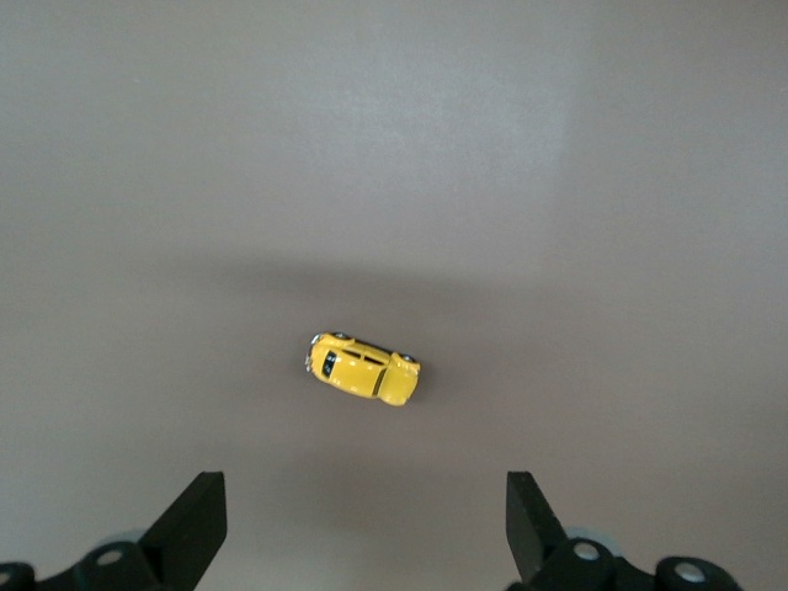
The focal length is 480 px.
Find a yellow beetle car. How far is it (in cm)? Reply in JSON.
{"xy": [360, 368], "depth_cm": 44.2}
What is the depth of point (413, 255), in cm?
45.1
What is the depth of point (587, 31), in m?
0.404
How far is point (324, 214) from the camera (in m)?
0.441
